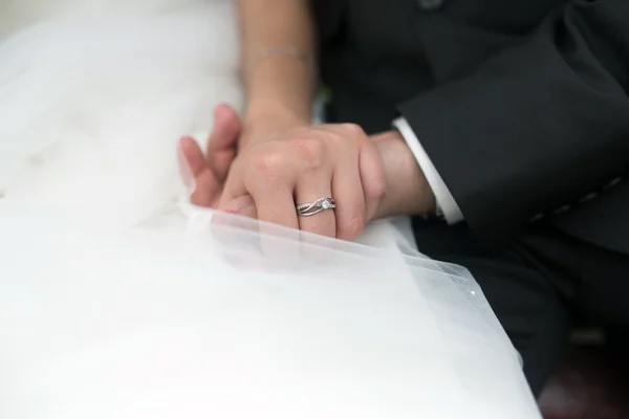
Seen from the camera, the wedding ring @ x=316, y=206 lies at a depth of 17.5 inches.
The object referred to as the wedding ring @ x=316, y=206 is roughly 0.7 inches long.
